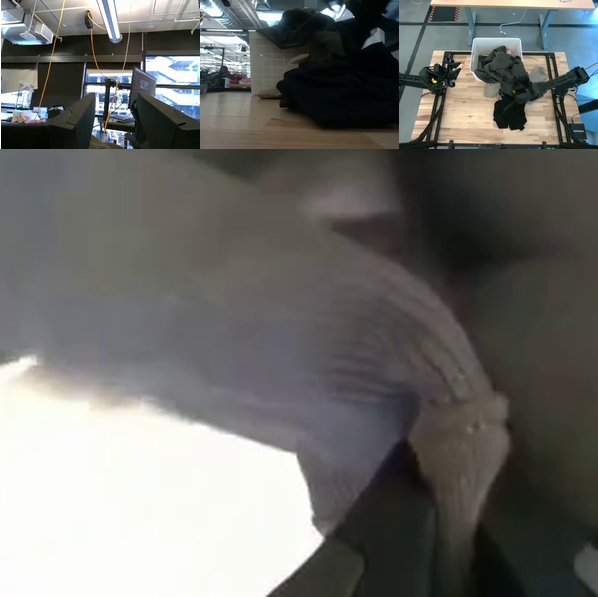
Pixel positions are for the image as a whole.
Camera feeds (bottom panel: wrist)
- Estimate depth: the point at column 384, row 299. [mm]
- Looks like 88 mm.
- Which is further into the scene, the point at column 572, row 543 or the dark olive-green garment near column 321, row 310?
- The dark olive-green garment near column 321, row 310 sits farther back.
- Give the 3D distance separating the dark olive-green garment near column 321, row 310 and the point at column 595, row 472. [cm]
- Around 4.2 cm, point to point.
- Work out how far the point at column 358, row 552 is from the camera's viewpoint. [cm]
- Looks like 6.9 cm.
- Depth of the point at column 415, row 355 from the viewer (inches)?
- Around 3.4 in.
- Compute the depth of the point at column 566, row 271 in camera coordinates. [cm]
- I'd say 9.4 cm.
